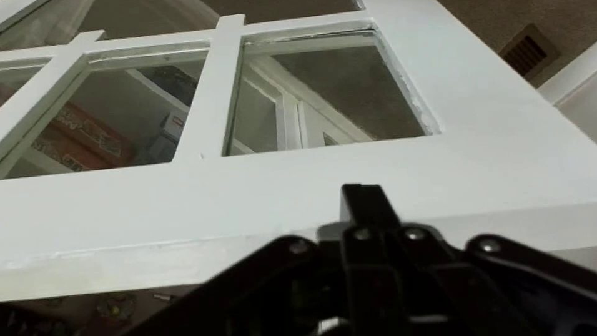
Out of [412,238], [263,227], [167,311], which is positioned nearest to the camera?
[167,311]

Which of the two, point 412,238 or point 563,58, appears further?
point 563,58

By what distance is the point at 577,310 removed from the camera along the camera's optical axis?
10.5 centimetres

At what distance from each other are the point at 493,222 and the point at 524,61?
3.971ft

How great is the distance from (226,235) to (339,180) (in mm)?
52

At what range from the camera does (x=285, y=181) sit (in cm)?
19.0

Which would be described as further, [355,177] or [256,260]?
[355,177]

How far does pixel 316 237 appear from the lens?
0.169 m

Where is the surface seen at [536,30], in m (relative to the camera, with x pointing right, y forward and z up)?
(0.601, 1.173, 0.348)

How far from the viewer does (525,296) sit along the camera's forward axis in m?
0.115

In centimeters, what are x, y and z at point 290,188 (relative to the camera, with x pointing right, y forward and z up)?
(-0.3, 18.7, -0.8)

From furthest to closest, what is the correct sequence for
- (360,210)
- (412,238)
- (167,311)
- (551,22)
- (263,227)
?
(551,22), (263,227), (360,210), (412,238), (167,311)

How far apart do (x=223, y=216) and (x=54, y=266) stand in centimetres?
6.6

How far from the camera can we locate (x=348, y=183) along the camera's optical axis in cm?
18.6

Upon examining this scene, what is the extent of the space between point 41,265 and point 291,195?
9.9 centimetres

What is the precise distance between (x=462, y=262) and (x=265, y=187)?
0.305 ft

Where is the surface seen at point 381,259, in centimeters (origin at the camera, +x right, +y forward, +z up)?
(2.1, 11.7, -2.3)

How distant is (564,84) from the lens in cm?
120.5

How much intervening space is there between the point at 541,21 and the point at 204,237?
1244mm

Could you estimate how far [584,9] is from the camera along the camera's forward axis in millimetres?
1143

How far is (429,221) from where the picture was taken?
0.566ft

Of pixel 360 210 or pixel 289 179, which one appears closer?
pixel 360 210

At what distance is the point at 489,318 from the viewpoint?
8.9 cm
